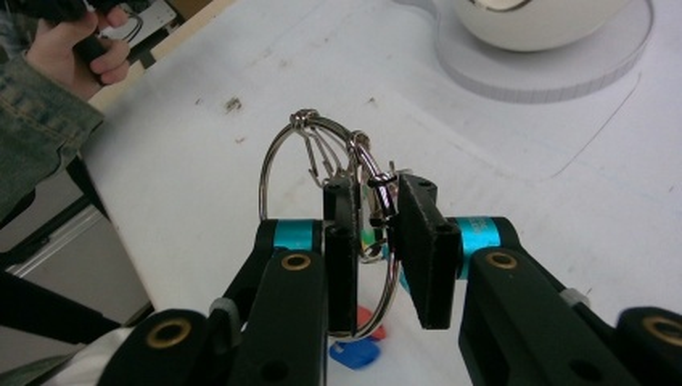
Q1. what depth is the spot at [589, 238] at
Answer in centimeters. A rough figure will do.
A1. 22 centimeters from the camera.

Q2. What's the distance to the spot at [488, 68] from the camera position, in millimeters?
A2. The camera is 291 millimeters from the spot at [488, 68].

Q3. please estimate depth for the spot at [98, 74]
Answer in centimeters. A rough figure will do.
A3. Somewhere near 37 centimeters.

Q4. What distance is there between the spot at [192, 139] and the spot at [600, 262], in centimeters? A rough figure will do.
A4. Estimated: 37 centimeters.

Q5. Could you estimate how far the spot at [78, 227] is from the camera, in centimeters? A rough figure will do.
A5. 134 centimeters or so.

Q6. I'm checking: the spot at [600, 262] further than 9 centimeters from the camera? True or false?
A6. true

